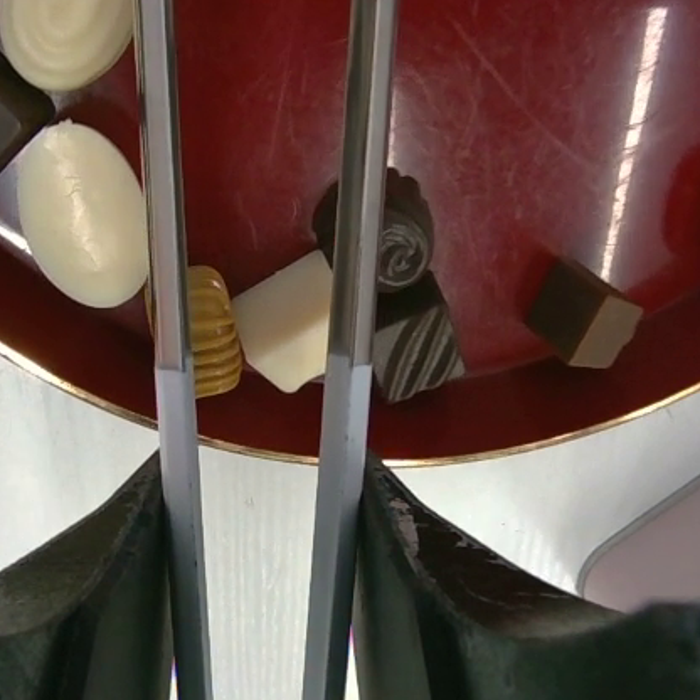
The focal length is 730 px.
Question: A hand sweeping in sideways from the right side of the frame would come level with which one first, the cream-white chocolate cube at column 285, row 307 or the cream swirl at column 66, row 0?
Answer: the cream-white chocolate cube

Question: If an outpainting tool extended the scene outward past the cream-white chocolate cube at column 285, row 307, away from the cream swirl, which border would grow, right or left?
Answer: right

